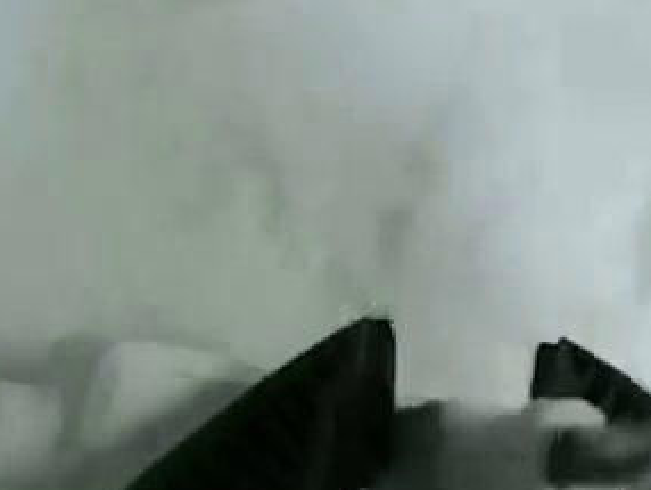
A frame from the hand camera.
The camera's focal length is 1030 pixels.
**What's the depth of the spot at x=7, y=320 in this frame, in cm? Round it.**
Approx. 15 centimetres

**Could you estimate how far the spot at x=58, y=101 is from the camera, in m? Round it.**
Approx. 0.15 metres

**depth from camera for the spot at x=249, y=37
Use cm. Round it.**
Approx. 15 centimetres

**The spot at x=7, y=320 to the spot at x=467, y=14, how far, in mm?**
Approx. 79 millimetres

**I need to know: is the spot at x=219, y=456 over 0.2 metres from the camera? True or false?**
False

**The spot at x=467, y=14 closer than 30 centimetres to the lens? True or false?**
True

